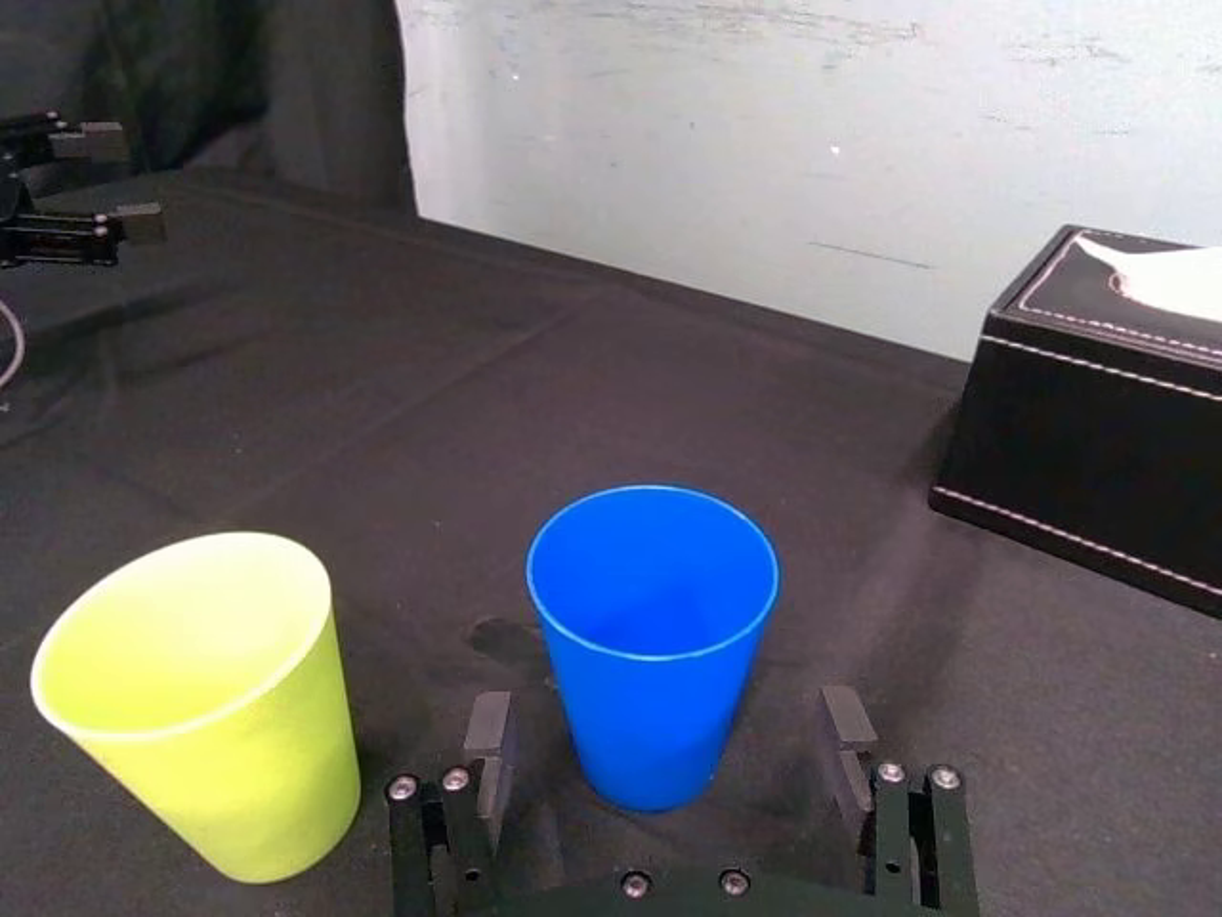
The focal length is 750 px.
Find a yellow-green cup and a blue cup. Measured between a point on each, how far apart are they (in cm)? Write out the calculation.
Yellow-green cup: pixel (199, 696), depth ≈ 21.0 cm
Blue cup: pixel (655, 629), depth ≈ 24.1 cm
Gap across the image ≈ 13.0 cm
Depth gap = 24.1 - 21.0 = 3.1 cm
Distance = sqrt(gap across the image^2 + depth gap^2) = sqrt(13.0^2 + 3.1^2) = 13.4 cm
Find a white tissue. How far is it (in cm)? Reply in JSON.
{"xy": [1165, 279], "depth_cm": 29.0}
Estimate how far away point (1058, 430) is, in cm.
28.4
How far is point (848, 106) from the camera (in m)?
0.662
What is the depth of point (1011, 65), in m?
0.576
